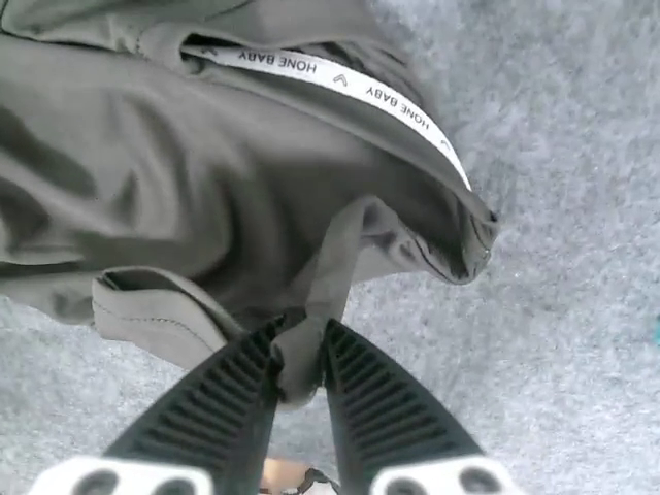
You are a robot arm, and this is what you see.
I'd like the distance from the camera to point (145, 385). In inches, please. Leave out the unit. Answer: 9.7
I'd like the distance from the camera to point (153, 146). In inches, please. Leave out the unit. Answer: 6.8
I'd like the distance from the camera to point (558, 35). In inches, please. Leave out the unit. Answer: 6.4
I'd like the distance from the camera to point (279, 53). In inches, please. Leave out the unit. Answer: 6.0
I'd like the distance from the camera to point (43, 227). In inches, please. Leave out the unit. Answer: 7.3
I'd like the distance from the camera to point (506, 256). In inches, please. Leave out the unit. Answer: 8.1
